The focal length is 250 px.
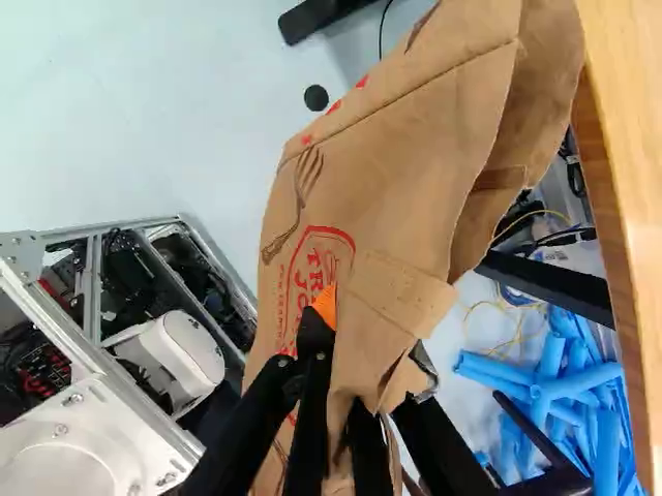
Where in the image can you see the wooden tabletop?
(633, 115)

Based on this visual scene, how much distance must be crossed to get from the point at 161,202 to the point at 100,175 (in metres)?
0.167

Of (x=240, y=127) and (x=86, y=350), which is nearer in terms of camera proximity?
(x=86, y=350)

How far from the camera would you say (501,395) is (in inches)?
44.39

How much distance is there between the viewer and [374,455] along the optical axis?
8.5 centimetres

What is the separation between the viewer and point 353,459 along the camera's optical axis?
0.085 m

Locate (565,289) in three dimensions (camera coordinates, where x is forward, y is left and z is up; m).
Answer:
(0.531, -0.489, -0.068)

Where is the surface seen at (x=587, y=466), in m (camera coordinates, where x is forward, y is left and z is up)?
(1.183, -1.246, -1.055)

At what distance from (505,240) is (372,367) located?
105.5 cm

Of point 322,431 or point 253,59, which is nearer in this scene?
point 322,431

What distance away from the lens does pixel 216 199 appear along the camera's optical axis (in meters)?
0.762

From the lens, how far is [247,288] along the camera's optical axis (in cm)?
84.1

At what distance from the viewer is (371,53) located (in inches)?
29.53

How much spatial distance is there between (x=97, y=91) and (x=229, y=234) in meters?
0.501

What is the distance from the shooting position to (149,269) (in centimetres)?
48.7

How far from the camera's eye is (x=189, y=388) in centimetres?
43.2

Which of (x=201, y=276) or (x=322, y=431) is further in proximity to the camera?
(x=201, y=276)

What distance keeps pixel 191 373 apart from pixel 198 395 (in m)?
0.054
